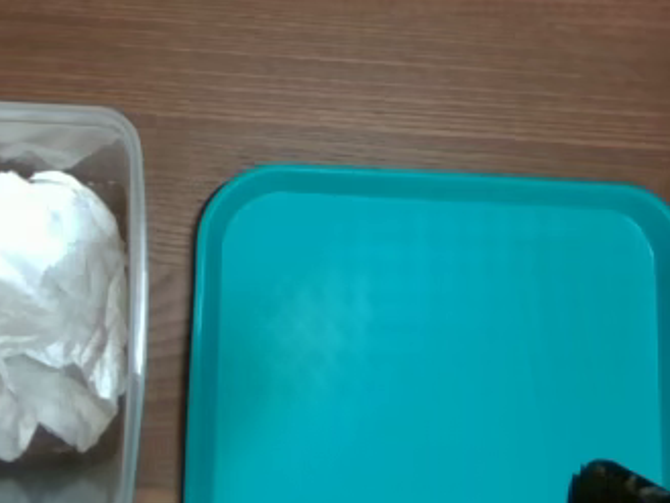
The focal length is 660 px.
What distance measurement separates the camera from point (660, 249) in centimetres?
44.5

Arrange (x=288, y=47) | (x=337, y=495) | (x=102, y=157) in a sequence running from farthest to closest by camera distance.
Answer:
(x=288, y=47), (x=337, y=495), (x=102, y=157)

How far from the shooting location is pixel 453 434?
0.399 meters

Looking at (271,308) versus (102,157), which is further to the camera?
(271,308)

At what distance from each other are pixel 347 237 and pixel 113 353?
0.496 ft

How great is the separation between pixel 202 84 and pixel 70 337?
0.551ft

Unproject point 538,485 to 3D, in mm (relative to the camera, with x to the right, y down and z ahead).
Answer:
(119, 139, 407)

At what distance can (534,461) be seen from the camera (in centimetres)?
40.9

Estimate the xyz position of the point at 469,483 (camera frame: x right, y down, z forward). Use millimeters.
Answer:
(77, 136, 397)

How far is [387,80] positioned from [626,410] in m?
0.252

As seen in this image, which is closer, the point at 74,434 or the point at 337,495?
the point at 74,434

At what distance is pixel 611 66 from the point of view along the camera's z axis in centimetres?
46.5

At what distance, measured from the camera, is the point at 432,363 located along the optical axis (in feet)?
1.321

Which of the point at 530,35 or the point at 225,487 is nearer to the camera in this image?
the point at 225,487

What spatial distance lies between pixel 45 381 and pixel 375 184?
0.714ft

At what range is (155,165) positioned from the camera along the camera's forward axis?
38.0cm

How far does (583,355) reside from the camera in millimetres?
426

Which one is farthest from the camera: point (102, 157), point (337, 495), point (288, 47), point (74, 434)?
point (288, 47)

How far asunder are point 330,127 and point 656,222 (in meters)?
0.215

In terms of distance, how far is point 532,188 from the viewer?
1.390 ft

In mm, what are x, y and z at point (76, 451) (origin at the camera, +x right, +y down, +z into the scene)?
(-143, 110, 349)

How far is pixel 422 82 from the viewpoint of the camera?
429 mm

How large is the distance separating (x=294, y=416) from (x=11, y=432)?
153mm
